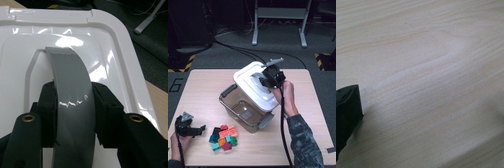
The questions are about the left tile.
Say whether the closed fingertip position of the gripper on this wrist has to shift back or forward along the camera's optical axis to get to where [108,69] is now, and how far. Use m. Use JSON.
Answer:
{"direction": "forward", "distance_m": 0.092}

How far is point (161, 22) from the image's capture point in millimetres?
1881

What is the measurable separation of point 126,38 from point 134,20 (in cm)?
173.0

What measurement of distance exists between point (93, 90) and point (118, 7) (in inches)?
77.99

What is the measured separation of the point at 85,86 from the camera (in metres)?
0.094

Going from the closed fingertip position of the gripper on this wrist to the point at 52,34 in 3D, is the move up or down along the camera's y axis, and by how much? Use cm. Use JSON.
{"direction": "up", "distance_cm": 7.5}

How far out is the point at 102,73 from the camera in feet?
0.659

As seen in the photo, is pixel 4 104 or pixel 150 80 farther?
pixel 150 80

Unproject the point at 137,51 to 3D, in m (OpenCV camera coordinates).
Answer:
(0.492, -0.305, 1.513)

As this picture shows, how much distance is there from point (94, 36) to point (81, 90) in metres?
0.150

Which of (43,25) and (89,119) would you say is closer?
(89,119)

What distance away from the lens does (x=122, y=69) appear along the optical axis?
0.674 feet

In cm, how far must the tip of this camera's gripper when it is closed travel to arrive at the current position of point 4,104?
9.4

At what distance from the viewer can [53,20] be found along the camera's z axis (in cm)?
21.1

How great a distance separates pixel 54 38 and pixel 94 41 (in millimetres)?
57

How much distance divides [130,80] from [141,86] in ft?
0.046

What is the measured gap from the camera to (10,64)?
0.178 meters

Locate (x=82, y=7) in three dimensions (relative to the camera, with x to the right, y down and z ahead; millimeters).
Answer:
(-15, -830, 1673)

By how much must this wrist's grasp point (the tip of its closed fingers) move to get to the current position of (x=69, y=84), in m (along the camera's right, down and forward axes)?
(-0.001, -0.006, -0.021)

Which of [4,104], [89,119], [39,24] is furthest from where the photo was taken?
[39,24]

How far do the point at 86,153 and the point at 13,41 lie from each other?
17.2 cm

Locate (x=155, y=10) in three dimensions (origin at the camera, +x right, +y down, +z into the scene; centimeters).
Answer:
(73.6, -77.7, 172.2)

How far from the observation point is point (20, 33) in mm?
198

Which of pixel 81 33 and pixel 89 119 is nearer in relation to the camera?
pixel 89 119

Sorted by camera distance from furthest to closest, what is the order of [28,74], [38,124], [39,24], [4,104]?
[39,24]
[28,74]
[4,104]
[38,124]

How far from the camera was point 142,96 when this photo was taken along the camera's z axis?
0.187 metres

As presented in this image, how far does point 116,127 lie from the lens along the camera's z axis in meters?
0.081
